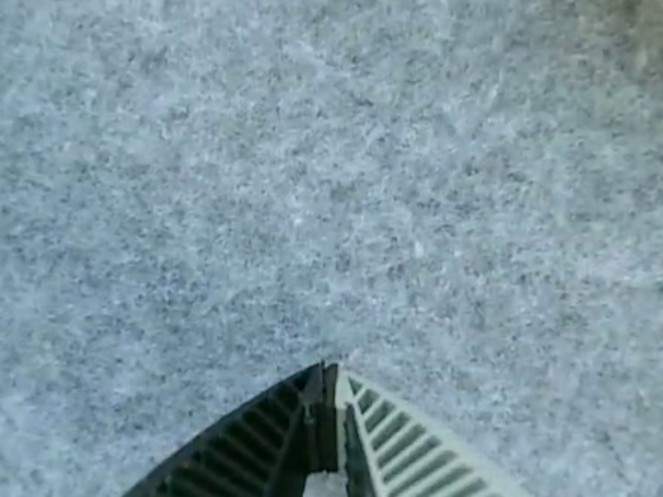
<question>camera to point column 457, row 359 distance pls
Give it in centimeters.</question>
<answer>Approximately 12.7 centimeters</answer>
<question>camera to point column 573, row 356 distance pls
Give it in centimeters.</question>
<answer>Approximately 12.5 centimeters</answer>
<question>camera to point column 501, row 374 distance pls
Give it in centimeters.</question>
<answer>Approximately 12.6 centimeters</answer>
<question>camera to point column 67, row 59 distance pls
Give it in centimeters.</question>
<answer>Approximately 13.4 centimeters</answer>
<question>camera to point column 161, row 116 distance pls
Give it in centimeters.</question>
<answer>Approximately 13.3 centimeters</answer>
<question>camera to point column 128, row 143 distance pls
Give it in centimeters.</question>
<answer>Approximately 13.3 centimeters</answer>
